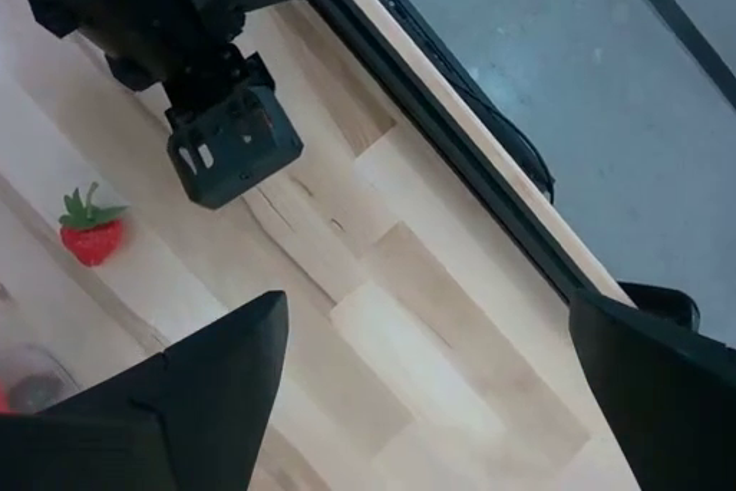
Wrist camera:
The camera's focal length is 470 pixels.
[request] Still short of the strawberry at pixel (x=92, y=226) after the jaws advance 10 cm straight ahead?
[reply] yes
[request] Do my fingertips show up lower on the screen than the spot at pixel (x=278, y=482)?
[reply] no
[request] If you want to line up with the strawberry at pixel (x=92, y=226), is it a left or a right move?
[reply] left
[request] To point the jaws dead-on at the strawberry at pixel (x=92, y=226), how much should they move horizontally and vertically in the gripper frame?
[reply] left by 19.5 cm and down by 3.9 cm
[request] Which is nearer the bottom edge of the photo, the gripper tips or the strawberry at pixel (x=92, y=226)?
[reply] the gripper tips
